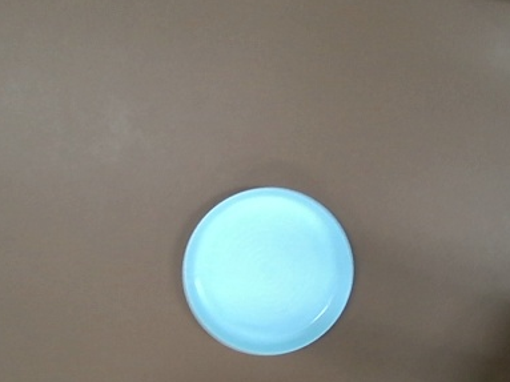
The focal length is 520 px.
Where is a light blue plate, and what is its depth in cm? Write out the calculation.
Position in the image: (268, 260)
Edge pixels: (183, 271), (353, 271)
Size in the image = 353 - 183 = 170 px
Real size ≈ 18.8 cm
Depth = focal length · real size / size in the image = 520 · 18.8 / 170 = 57.5 cm
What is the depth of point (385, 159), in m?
0.57
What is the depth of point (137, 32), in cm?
55.0
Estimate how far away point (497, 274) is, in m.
0.59
